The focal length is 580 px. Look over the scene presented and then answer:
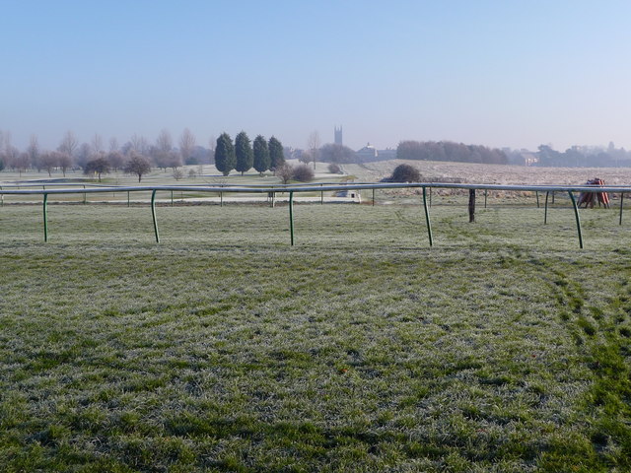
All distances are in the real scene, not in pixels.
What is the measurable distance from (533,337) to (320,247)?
6.22 m

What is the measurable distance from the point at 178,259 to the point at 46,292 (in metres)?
2.71

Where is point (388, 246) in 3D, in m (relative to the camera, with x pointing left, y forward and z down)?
(-1.46, 11.50, 0.21)

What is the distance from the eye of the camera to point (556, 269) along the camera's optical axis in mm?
8930

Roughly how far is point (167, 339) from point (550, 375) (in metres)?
3.47

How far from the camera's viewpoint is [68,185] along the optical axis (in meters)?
53.1

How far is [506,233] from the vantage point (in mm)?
14836

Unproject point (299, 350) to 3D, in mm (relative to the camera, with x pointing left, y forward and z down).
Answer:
(148, 5242, 1033)

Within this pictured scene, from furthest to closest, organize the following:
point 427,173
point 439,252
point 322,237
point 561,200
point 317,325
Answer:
point 427,173 → point 561,200 → point 322,237 → point 439,252 → point 317,325

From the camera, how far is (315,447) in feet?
11.5

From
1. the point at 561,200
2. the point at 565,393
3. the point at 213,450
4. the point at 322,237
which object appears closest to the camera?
the point at 213,450

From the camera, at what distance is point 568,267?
9102mm

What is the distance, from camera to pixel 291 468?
3273 millimetres

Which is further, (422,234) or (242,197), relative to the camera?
(242,197)

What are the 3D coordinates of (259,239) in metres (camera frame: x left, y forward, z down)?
(1.24, 12.85, 0.08)

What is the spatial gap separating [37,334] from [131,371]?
5.32 ft

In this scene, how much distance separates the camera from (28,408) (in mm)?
4035

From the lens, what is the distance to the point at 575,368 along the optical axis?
15.5 ft

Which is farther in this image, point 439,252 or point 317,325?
point 439,252

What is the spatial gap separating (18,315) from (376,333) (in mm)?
4044

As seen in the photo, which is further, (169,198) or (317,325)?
(169,198)

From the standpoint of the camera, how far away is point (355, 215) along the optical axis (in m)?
20.8

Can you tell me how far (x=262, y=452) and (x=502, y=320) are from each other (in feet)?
11.7
